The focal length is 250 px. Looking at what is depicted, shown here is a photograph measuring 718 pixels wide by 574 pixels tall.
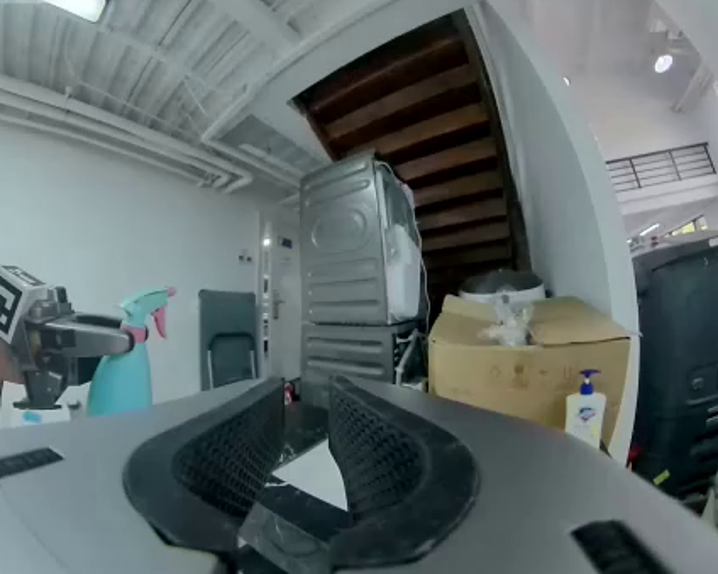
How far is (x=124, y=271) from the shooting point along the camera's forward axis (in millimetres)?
1579

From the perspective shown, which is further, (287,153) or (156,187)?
(287,153)

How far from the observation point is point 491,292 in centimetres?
147.8

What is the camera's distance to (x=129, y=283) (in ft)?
5.306

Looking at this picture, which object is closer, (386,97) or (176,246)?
(386,97)

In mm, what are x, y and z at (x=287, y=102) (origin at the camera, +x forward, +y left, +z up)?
(1472, 476, 1305)

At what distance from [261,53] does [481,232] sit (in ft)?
7.844

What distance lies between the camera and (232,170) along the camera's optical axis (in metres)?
2.032

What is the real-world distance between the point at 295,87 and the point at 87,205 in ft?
6.291

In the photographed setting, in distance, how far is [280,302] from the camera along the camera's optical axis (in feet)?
10.069

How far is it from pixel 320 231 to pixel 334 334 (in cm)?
53.3

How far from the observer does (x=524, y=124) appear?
1.288 meters

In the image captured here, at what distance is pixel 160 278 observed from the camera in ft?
6.067

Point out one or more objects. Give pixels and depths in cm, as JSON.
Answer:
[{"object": "bottle", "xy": [122, 366], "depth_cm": 22.0}]

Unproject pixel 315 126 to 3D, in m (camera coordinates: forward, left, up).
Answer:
(1.719, 0.305, 1.244)

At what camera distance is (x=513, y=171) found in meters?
2.114

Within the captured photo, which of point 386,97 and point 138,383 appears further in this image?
point 386,97

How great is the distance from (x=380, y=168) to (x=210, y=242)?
1.990m
